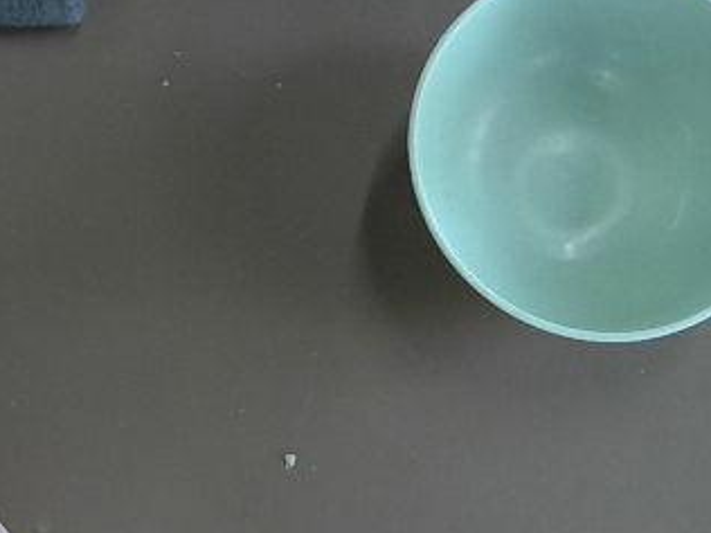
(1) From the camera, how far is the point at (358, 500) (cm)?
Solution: approximately 40.2 cm
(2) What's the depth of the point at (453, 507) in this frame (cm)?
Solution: approximately 40.3 cm
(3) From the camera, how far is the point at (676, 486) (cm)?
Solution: approximately 40.5 cm
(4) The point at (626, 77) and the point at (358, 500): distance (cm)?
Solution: approximately 19.1 cm
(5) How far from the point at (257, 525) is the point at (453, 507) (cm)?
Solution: approximately 7.5 cm
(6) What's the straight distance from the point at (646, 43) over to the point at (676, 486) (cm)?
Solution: approximately 16.8 cm
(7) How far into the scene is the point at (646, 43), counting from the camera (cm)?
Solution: approximately 38.6 cm
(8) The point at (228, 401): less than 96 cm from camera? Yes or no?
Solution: yes
